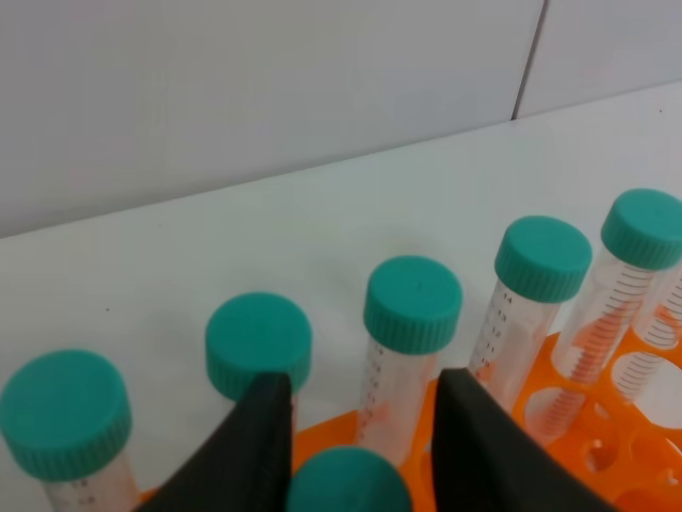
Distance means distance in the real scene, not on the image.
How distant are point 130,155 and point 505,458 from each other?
0.291m

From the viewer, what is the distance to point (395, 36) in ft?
1.201

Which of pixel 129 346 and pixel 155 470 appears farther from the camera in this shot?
pixel 129 346

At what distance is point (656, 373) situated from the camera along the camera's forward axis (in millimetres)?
291

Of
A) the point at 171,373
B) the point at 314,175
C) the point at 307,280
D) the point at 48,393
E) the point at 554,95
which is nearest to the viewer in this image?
the point at 48,393

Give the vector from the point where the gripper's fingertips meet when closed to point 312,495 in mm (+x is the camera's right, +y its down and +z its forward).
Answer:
(-8, 4, -28)

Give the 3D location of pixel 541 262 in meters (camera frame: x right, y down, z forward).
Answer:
(0.046, 0.001, 0.155)

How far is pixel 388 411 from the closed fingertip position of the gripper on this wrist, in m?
0.044

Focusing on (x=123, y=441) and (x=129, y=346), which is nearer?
(x=123, y=441)

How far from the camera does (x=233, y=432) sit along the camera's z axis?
0.318 ft

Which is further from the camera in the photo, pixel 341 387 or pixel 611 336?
pixel 341 387

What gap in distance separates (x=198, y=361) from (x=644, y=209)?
0.602 feet

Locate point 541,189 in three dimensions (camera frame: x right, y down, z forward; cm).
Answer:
(12.1, -4.3, 40.3)

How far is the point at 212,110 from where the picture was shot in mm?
339

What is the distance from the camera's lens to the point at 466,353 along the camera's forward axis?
0.294m

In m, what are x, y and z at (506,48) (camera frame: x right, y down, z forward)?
(0.101, -0.134, 0.413)

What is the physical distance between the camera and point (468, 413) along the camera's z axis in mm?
98

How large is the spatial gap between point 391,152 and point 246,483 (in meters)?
0.356

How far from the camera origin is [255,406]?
0.105 metres

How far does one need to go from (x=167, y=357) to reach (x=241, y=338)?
162 mm

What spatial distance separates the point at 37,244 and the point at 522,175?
0.284 metres

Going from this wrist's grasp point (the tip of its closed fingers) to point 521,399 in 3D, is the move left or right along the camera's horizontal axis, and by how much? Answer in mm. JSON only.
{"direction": "right", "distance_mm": 53}

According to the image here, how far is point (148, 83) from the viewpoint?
312mm

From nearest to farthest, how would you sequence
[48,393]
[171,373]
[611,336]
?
[48,393]
[611,336]
[171,373]

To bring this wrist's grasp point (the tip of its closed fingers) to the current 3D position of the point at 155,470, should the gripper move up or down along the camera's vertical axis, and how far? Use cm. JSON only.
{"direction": "down", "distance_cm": 4.6}

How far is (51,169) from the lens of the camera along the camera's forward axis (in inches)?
12.53

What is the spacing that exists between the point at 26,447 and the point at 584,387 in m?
0.175
